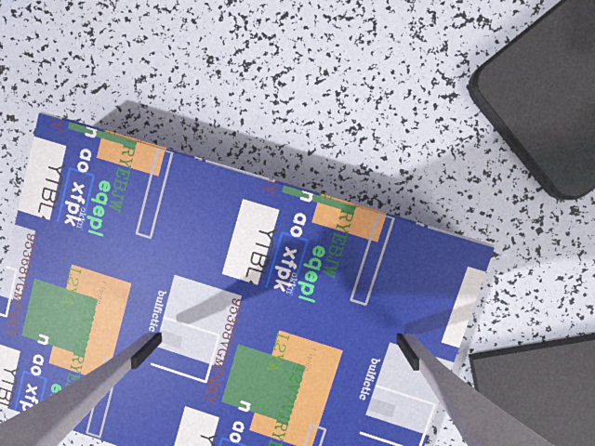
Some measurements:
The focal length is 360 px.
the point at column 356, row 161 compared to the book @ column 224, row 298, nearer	The book @ column 224, row 298.
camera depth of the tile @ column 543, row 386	17.7 cm.
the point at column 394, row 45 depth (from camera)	17.5 cm.
